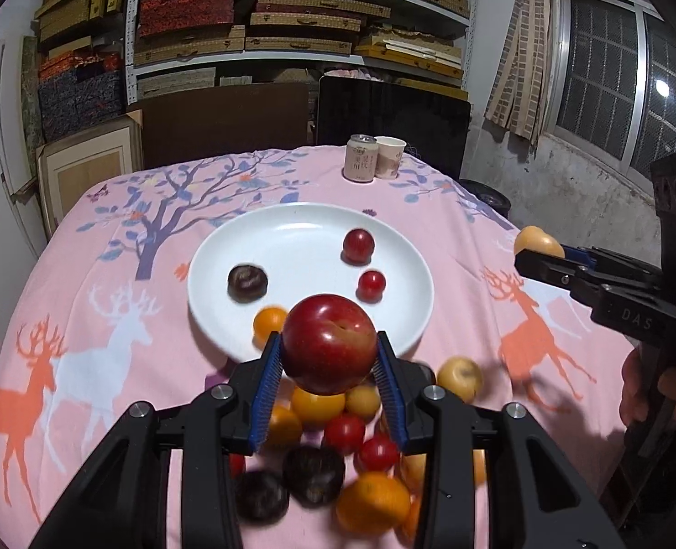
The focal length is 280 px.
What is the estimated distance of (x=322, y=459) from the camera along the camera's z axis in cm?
15.9

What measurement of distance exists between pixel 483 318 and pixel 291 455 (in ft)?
0.80

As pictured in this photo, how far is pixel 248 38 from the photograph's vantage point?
2.949 ft

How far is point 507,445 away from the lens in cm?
5.3

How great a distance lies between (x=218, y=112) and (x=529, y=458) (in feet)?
4.70

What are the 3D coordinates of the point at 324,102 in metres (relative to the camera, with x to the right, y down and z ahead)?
(-0.056, -0.815, 1.151)

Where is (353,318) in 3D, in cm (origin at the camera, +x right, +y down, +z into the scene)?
(0.6, 1.6, 10.3)

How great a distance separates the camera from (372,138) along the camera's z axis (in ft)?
1.75

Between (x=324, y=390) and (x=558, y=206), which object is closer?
(x=324, y=390)

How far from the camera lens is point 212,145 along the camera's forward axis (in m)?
1.14

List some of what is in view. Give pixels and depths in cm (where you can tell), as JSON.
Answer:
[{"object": "large red apple", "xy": [329, 344], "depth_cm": 9.5}, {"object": "dark chestnut-like fruit", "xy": [247, 282], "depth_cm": 26.7}, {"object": "pink deer-print cloth", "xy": [80, 335]}, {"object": "small orange", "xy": [269, 322], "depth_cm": 22.1}, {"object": "paper cup", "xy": [389, 157], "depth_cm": 54.8}, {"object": "white plate", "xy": [240, 244], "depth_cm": 32.7}]

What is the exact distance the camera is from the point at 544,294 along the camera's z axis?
1.121 feet

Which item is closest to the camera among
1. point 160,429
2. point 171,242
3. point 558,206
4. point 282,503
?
point 160,429

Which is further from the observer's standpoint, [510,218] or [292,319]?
[510,218]

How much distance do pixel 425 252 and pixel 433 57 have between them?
4.981 ft

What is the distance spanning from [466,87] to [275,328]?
78.97 inches

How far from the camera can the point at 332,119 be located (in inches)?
47.79

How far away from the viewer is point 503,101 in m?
1.17
